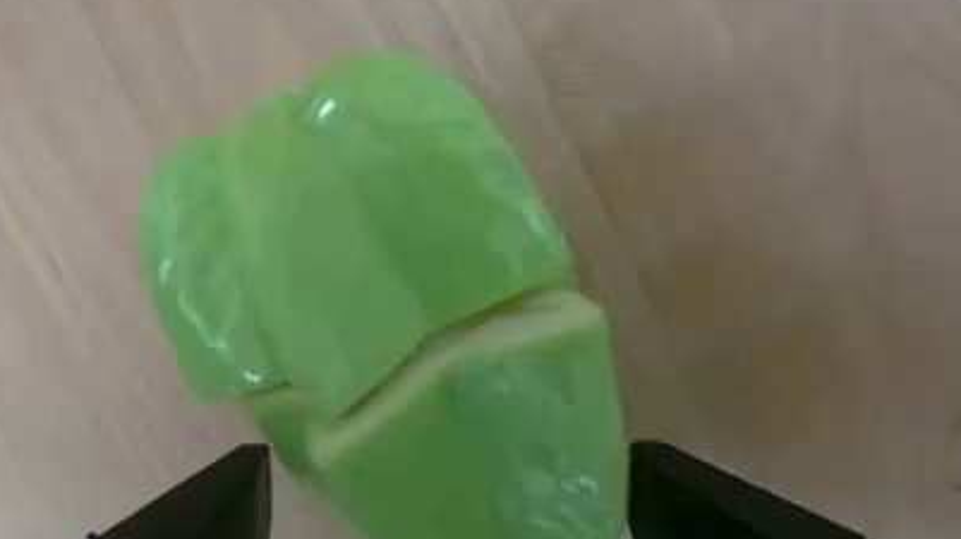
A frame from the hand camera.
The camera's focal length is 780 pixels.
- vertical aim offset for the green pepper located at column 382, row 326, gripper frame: 2.8 cm up
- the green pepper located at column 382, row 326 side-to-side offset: 0.9 cm to the left
